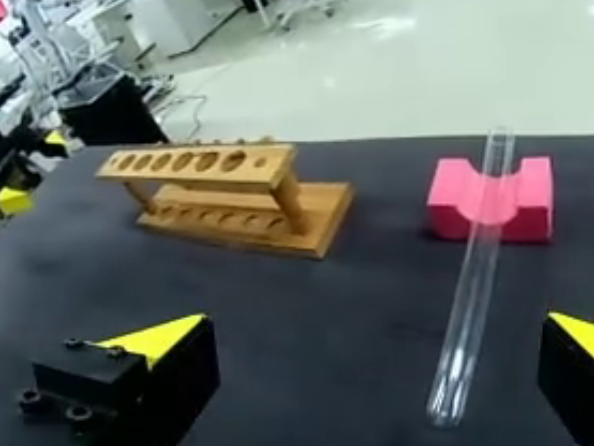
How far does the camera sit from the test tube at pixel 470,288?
26.6 centimeters

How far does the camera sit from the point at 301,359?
29.0 centimeters

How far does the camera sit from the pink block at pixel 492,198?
27.8 centimeters

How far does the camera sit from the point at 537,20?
189.1 centimeters

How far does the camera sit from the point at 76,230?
55.4 centimeters

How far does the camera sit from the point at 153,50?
407.1 centimeters

